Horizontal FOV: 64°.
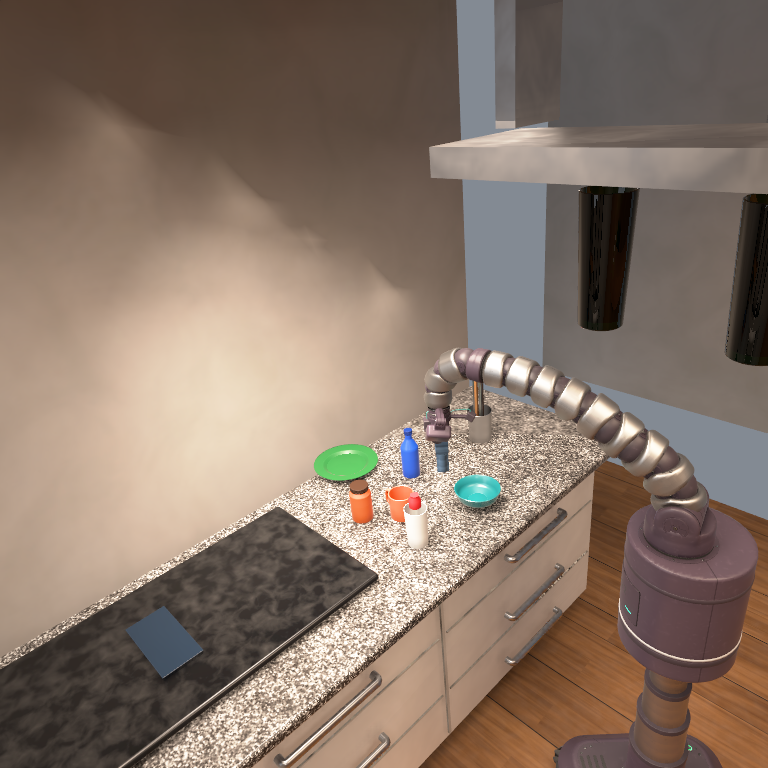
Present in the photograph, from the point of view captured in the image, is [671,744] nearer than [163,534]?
Yes

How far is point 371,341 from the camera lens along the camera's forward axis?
2.906m

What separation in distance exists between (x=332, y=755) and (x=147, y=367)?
138.4 cm

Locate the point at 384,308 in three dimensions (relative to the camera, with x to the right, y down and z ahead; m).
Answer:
(0.002, -0.355, 2.908)

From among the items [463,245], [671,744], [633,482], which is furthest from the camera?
[633,482]

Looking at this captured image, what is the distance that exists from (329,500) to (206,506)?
21.99 inches

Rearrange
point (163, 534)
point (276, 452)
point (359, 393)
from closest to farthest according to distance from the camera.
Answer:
point (163, 534), point (276, 452), point (359, 393)

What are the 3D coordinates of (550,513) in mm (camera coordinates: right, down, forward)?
(652, 507, 2425)

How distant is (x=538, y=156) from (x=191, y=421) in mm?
2034

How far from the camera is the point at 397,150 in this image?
270.9cm

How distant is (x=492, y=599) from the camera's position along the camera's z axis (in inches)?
89.61

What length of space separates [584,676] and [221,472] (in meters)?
1.712

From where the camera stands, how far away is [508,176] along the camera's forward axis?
1.879 ft

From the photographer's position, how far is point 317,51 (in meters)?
2.310

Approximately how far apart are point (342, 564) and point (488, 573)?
0.576m

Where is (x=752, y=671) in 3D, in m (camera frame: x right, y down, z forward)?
(1.491, 1.163, 2.505)

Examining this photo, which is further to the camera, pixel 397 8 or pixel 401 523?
pixel 397 8

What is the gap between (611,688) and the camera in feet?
8.184

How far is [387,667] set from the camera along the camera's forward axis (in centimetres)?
191.1

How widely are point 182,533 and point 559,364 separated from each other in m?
3.471

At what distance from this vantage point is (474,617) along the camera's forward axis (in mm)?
2216

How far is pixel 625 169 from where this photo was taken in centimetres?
49.3

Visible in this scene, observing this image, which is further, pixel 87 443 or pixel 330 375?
pixel 330 375
